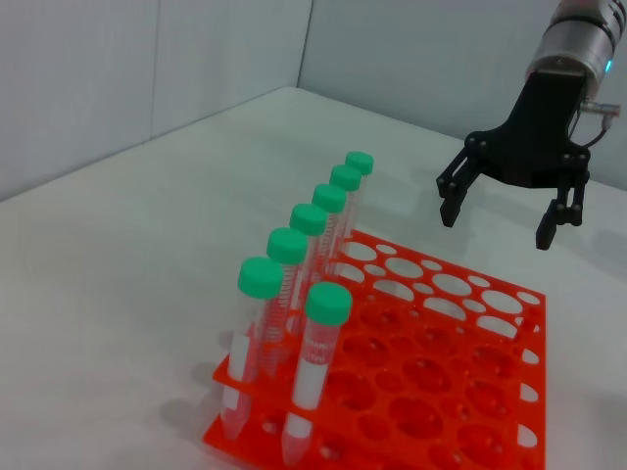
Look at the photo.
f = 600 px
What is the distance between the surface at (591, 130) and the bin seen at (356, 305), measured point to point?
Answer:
I don't see any bin in this image.
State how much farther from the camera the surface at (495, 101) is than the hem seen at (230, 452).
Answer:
I don't see any hem in this image.
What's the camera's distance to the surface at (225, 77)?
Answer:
roughly 763 mm
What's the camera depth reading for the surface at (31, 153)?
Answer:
roughly 515 mm
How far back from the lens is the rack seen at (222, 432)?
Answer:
roughly 328 mm
